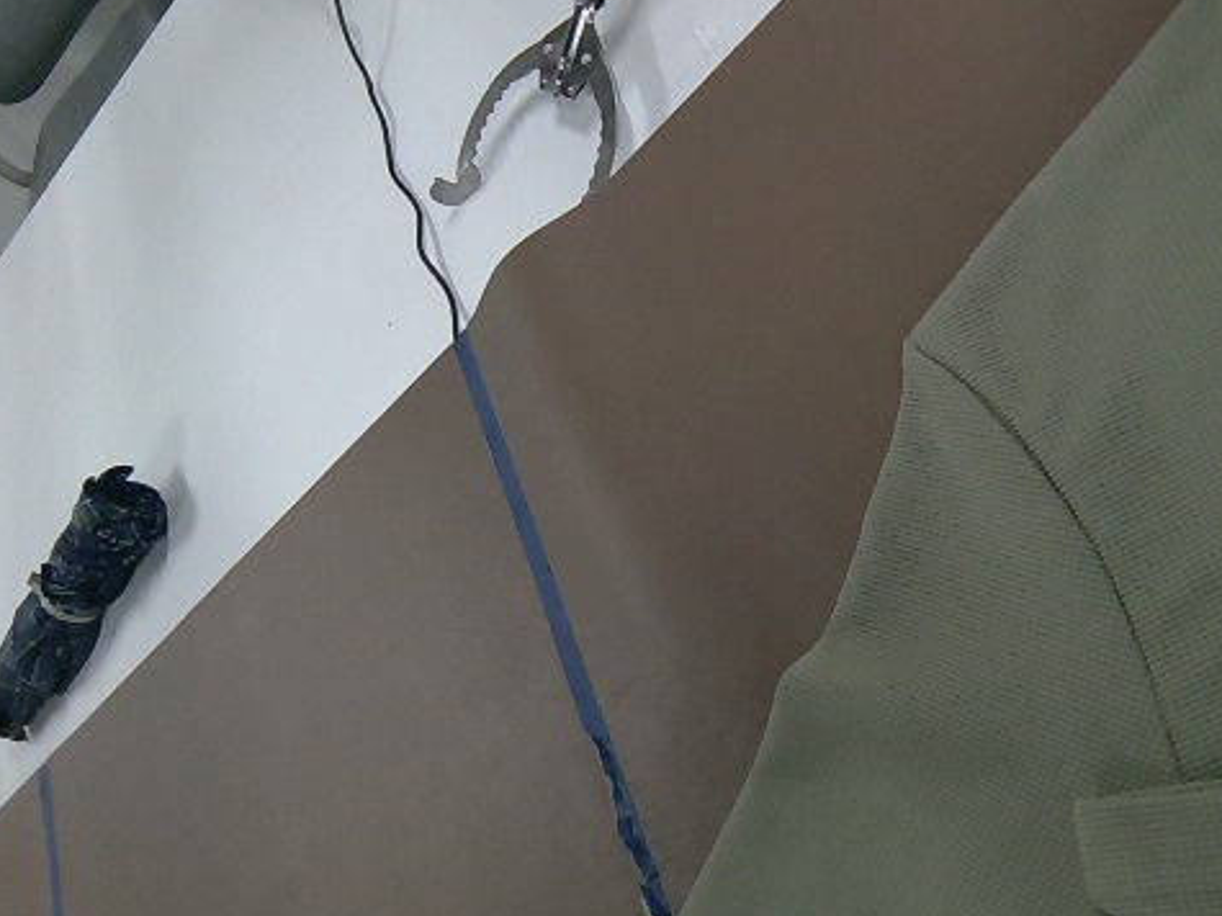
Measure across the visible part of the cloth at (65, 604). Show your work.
Real span: about 5.6 cm
Opposite edges: (32, 585), (101, 625)
Span in pixels = sqrt((101 - 32)^2 + (625 - 585)^2) = 80 px
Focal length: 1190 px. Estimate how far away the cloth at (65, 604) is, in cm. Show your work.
Depth = focal length * real span / span in pixels = 1190 * 5.6 / 80 = 83.3 cm
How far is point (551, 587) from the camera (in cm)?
46.0
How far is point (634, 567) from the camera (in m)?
0.43
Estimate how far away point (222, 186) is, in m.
0.94
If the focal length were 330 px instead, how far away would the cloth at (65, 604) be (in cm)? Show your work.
Depth = focal length * real span / span in pixels = 330 * 5.6 / 80 = 23.1 cm
